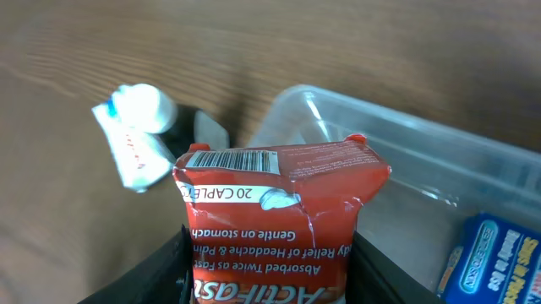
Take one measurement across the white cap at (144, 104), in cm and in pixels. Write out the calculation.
Actual size ≈ 3.0 cm
Edge pixels: (136, 128), (151, 86)
Size in the image = √((151 − 136)² + (128 − 86)²) = 45 px
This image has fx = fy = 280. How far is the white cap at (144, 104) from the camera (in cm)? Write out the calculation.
Distance from the camera = focal length × actual size ÷ size in the image = 280 × 3.0 ÷ 45 = 18.7 cm
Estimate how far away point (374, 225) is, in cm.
21.1
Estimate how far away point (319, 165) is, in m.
0.087
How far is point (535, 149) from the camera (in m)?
0.196
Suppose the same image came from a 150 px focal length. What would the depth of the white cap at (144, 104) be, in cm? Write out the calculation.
Distance from the camera = focal length × actual size ÷ size in the image = 150 × 3.0 ÷ 45 = 10.0 cm
